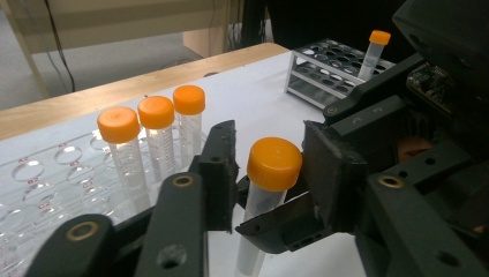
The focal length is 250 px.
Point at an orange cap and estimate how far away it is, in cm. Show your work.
Position in the image: (276, 157)
Opposite edges: (249, 157), (298, 171)
Apparent size = √((298 - 249)² + (171 - 157)²) = 51 px
True size ≈ 1.8 cm
Distance = focal length × true size / apparent size = 250 × 1.8 / 51 = 8.8 cm
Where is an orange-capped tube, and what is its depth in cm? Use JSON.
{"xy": [155, 106], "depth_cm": 14.8}
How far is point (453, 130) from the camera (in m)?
0.093
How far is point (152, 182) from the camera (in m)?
0.175
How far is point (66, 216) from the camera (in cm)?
14.4
